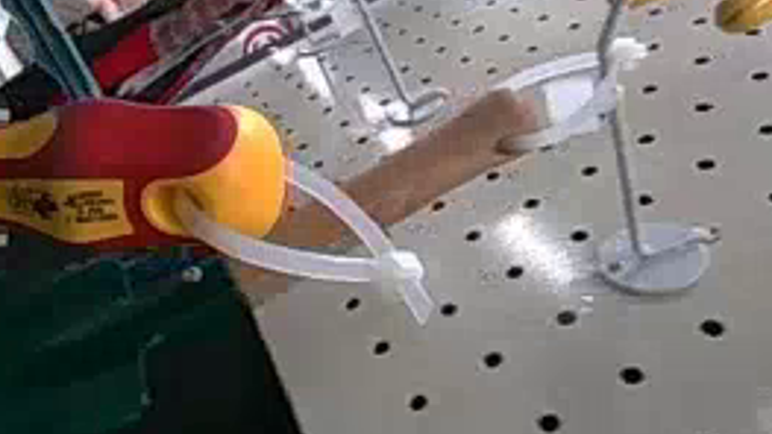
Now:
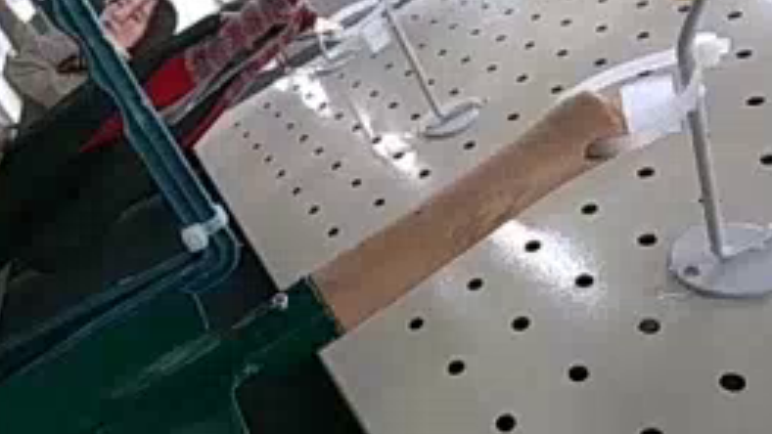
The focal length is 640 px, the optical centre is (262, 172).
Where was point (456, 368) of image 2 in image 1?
[381, 348]
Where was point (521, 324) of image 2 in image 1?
[449, 310]
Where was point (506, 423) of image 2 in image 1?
[418, 403]
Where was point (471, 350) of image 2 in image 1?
[398, 332]
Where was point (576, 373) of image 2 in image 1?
[491, 360]
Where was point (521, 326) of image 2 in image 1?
[449, 312]
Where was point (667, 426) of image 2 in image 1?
[565, 413]
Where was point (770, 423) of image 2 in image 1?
[658, 416]
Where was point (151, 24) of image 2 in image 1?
out of view
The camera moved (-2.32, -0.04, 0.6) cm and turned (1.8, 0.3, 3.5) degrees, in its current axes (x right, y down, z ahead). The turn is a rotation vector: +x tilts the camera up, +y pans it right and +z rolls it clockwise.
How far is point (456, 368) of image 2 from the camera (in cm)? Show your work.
Same point in image 1: (381, 348)
Lens distortion: small
Corrected for the turn = (381, 348) rotated by (-1.8, -0.3, -3.5) degrees = (390, 362)
Parallax in x = 390 - 456 = -66 px
Pixels from centre = 390 - 262 = 128 px
Depth = (focal length * move right - pixels from centre * move ahead) / parallax = (640 * (-2.32) - 128 * 0.6) / (-66) = (-1484.8 - 76.8) / (-66) = -1561.6 / (-66) = 23.7 cm
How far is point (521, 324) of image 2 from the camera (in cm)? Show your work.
Same point in image 1: (449, 310)
Lens distortion: small
Corrected for the turn = (449, 310) rotated by (-1.8, -0.3, -3.5) degrees = (455, 319)
Parallax in x = 455 - 521 = -66 px
Pixels from centre = 455 - 262 = 193 px
Depth = (focal length * move right - pixels from centre * move ahead) / parallax = (640 * (-2.32) - 193 * 0.6) / (-66) = (-1484.8 - 115.8) / (-66) = -1600.6 / (-66) = 24.3 cm
